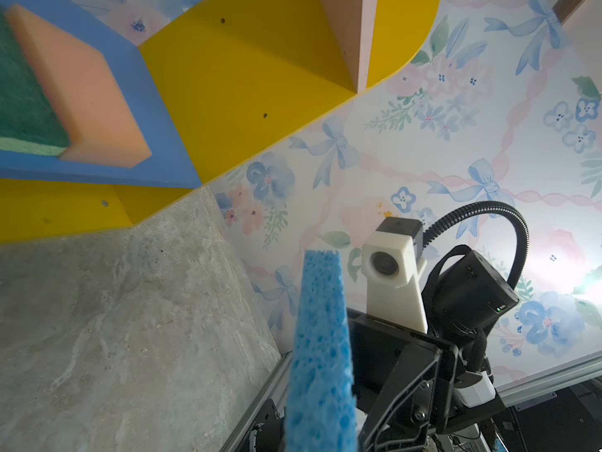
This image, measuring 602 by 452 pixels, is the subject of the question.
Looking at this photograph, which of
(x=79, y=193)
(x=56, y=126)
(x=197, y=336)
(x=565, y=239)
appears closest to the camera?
(x=56, y=126)

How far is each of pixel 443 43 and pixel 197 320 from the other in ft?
2.740

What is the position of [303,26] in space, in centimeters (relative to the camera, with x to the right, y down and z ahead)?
(0.5, -24.3, 37.8)

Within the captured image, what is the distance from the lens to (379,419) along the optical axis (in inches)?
5.87

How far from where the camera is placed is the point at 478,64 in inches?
26.95

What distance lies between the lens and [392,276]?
19.4cm

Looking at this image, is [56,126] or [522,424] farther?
[522,424]

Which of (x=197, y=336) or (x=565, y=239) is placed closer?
(x=197, y=336)

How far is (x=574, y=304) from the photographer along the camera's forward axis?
2.038 ft

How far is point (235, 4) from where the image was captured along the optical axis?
0.392 meters

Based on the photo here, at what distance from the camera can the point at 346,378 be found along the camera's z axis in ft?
0.227

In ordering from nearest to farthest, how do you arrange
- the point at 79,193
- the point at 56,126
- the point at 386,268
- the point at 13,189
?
the point at 386,268 < the point at 56,126 < the point at 13,189 < the point at 79,193

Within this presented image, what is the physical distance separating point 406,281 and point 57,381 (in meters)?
0.349

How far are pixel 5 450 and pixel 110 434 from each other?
0.290 feet

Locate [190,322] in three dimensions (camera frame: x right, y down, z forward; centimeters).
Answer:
(-18.9, 15.8, 48.6)

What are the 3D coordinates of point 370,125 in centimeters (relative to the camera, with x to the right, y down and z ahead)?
(18.9, -25.1, 75.2)

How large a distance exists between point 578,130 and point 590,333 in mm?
452

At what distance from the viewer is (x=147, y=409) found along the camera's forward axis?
35.1 cm

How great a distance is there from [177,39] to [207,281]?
0.390m

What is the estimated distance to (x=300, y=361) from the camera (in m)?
0.073

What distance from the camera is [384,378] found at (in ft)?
0.683

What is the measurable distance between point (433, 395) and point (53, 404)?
0.350m

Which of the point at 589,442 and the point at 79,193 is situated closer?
the point at 79,193
